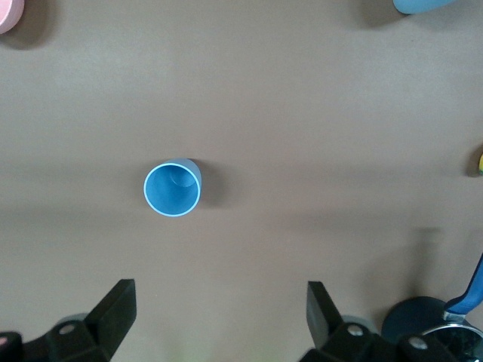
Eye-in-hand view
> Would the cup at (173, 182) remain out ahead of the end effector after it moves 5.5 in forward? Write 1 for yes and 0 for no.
1
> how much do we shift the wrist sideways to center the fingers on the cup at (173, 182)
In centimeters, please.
10.6 cm to the left
